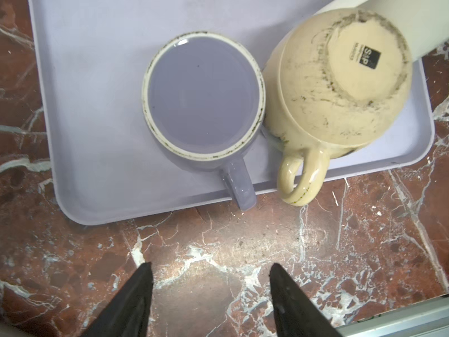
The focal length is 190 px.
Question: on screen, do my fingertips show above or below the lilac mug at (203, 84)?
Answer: Below

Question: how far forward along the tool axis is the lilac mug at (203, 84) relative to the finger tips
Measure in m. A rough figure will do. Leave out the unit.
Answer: 0.06

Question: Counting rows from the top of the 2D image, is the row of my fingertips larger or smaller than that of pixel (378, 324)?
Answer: Smaller

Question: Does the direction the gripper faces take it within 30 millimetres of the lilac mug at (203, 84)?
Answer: No

